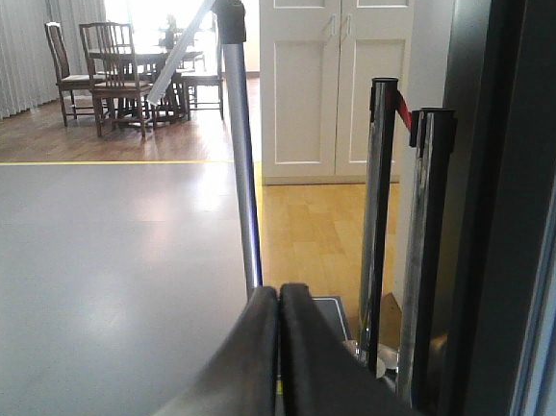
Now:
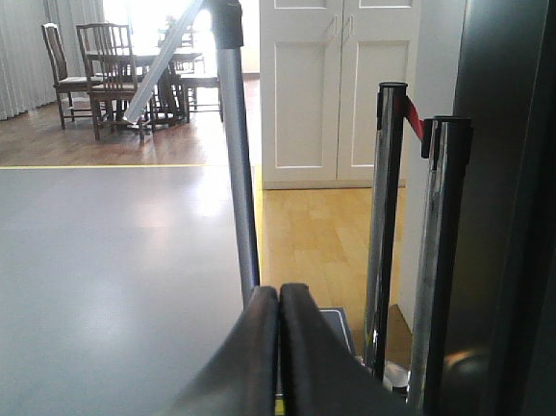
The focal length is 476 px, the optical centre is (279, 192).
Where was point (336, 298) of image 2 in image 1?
[333, 287]
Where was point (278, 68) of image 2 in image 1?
[277, 66]
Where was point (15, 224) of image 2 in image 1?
[21, 218]
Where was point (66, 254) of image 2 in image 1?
[71, 246]
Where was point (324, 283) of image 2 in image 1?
[321, 274]
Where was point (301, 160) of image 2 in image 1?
[300, 156]
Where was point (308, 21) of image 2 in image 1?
[306, 20]
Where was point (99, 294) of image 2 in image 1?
[104, 284]
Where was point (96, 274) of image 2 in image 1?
[101, 265]
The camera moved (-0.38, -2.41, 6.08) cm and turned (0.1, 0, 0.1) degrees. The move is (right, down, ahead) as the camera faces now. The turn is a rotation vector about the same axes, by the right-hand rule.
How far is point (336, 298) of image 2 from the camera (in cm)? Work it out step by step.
Match in image 1: (333, 287)
Lens distortion: small
Without the rotation = (333, 287) rotated by (-0.1, 0, -0.1) degrees = (333, 288)
Shift in y = 288 - 298 = -10 px
Pixels from centre = 288 - 192 = 96 px
Depth = (focal length * move down - pixels from centre * move ahead) / shift = (476 * (-2.41) - 96 * 6.08) / (-10) = (-1147.16 - 583.68) / (-10) = -1730.84 / (-10) = 173.1 cm
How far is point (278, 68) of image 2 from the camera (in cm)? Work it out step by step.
Match in image 1: (277, 66)
Lens distortion: small
Without the rotation = (277, 66) rotated by (-0.1, 0, -0.1) degrees = (277, 67)
Shift in x = 277 - 278 = -1 px, too small to triangulate
Depth ≈ 250.3 cm
